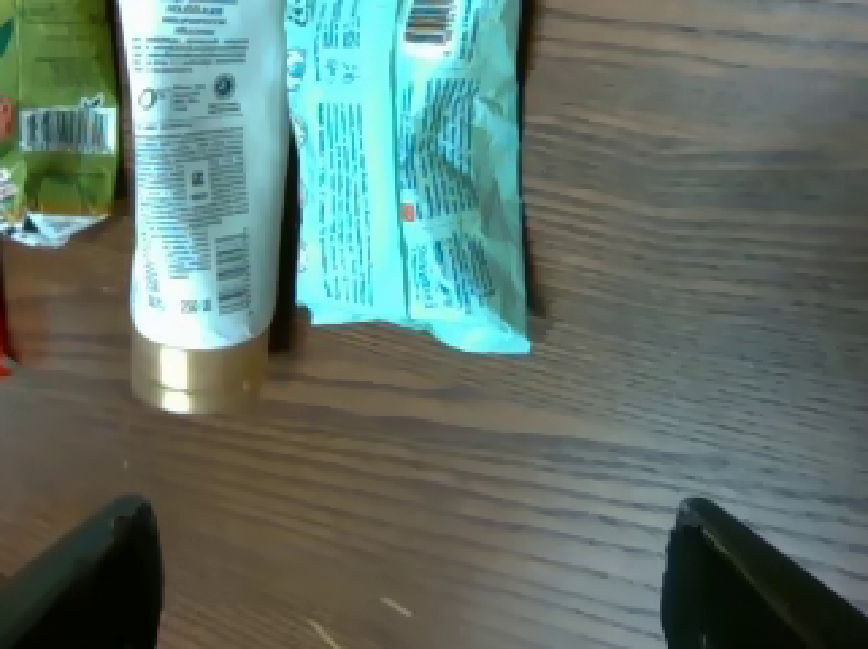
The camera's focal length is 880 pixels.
### Moving your eyes upward from the bottom of the picture, which do you hit first: the teal packet at pixel (401, 20) or the gold cap at pixel (190, 379)?
the gold cap

### A bar sliding in from the right side of the image would reach which one last, the teal packet at pixel (401, 20) or the gold cap at pixel (190, 379)?
the gold cap

### Split the photo with one vertical cut so the teal packet at pixel (401, 20) and the gold cap at pixel (190, 379) land in different parts: is the teal packet at pixel (401, 20) in the left or right part?
right

